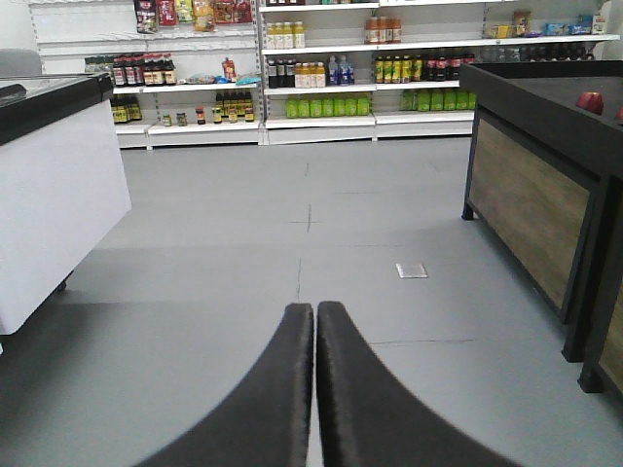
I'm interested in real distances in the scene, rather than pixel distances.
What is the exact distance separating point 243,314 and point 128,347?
405 mm

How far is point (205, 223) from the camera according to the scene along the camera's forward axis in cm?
258.8

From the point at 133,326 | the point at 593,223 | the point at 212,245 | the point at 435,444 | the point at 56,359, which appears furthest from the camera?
the point at 212,245

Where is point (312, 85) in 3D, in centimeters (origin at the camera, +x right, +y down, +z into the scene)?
(3.1, -107.7, 389.4)

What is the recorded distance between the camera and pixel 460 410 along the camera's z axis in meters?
1.345

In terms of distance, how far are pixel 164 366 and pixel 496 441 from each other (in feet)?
3.283

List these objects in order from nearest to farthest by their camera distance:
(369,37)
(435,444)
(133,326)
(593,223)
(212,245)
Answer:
(435,444) → (593,223) → (133,326) → (212,245) → (369,37)

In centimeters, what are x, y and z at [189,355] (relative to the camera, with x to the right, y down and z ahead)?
(-39.6, 45.4, 160.1)

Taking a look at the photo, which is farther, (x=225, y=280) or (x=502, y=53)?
(x=502, y=53)

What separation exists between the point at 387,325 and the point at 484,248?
750 mm

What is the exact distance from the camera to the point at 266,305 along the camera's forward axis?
1.851m

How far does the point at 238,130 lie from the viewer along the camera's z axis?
12.999 feet

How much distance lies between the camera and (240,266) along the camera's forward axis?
2.138 meters

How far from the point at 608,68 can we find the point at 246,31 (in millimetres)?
2737

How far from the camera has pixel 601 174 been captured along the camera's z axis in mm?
1253

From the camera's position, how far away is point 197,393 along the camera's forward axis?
1.442m

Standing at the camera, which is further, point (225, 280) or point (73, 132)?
point (225, 280)

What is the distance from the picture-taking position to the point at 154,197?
9.766 feet

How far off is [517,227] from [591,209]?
0.513 metres

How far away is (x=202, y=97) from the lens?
4199 mm

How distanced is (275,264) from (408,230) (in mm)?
709

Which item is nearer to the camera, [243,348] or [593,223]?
[593,223]

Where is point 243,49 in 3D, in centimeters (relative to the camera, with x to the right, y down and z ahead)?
(-55.0, -143.1, 408.3)
